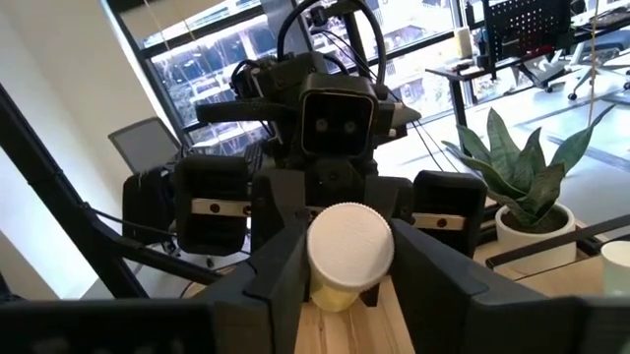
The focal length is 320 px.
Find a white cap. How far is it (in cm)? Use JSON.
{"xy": [348, 240], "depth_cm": 9.7}
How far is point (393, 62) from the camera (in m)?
3.326
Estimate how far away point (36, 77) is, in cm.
273.7
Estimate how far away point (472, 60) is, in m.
2.139
